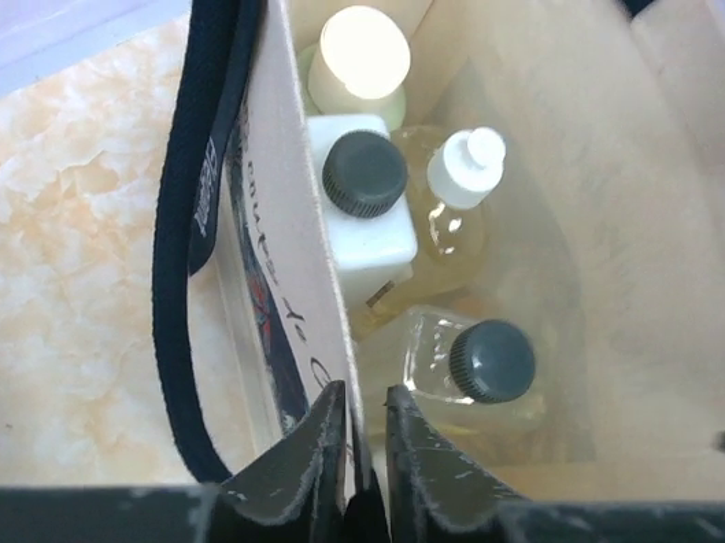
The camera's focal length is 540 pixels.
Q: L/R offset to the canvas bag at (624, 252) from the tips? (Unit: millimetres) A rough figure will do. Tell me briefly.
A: Around 116 mm right.
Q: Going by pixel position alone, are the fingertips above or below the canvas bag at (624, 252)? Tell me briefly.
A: In the photo, the fingertips are below the canvas bag at (624, 252).
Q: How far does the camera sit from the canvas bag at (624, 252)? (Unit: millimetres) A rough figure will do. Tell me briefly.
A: About 241 mm from the camera.
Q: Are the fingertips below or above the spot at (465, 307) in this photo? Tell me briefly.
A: In the photo, the fingertips are below the spot at (465, 307).
